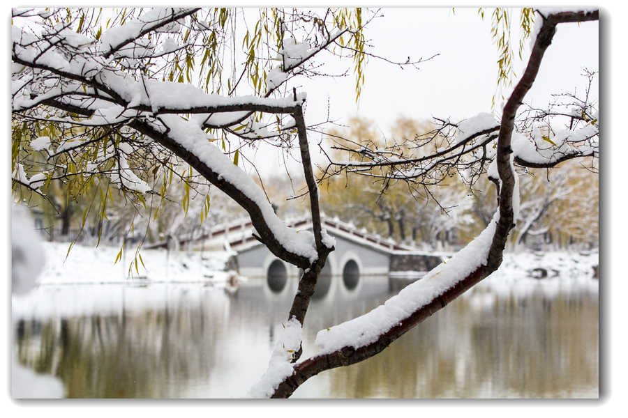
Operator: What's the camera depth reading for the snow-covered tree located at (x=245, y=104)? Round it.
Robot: Approximately 4.1 meters.
